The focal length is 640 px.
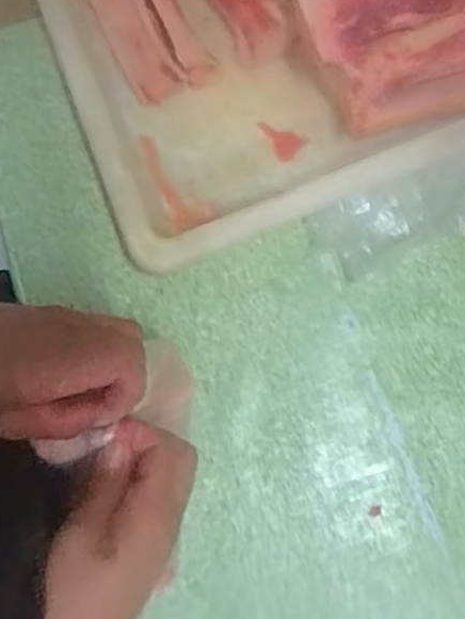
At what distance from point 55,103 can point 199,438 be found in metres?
0.385

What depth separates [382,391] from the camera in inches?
24.38

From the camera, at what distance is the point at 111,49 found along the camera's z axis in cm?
66.5

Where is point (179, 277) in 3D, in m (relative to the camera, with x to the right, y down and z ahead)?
(-0.053, -0.036, 0.643)

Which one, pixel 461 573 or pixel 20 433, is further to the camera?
pixel 461 573

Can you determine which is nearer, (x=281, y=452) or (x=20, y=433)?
(x=20, y=433)

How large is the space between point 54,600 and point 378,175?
1.367 ft

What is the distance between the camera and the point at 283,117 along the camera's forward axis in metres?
0.658

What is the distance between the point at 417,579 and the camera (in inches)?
23.78

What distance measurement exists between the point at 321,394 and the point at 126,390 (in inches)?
11.74

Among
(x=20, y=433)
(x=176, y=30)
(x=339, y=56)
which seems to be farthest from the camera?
(x=176, y=30)

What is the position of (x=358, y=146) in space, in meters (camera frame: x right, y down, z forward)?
(0.132, -0.172, 0.646)

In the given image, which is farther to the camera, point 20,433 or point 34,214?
point 34,214

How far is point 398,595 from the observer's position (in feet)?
1.984

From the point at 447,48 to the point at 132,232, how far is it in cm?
36.9

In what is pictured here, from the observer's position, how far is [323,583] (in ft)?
2.001

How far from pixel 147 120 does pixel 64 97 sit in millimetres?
106

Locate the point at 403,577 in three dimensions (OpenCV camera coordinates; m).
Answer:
(0.148, 0.224, 0.605)

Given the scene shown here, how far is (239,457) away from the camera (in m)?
0.614

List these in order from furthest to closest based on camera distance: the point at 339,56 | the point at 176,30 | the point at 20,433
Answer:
the point at 176,30 → the point at 339,56 → the point at 20,433

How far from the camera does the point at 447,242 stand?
633 mm

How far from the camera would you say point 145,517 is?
1.233 feet

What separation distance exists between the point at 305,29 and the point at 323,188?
0.159 meters
